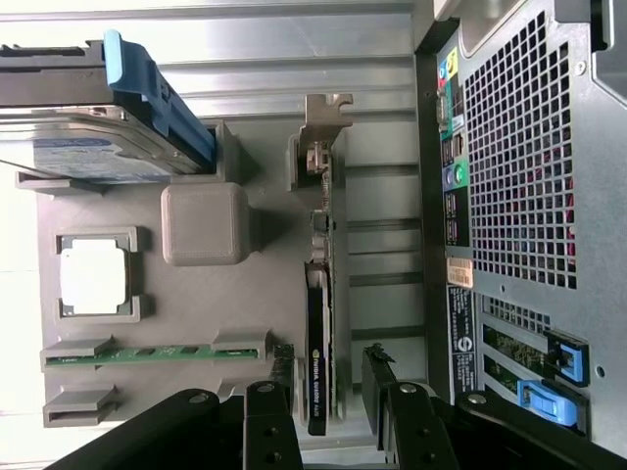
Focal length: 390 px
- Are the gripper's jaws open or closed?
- Open
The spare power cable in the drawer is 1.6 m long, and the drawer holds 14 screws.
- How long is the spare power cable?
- The spare power cable is 1.6 m long.
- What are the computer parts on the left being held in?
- A grey holder on ridged metal
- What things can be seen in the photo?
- Computer case, graphics card, hard drive, processor, green memory stick
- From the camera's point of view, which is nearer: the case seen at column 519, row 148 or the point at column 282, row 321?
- The case seen at column 519, row 148.
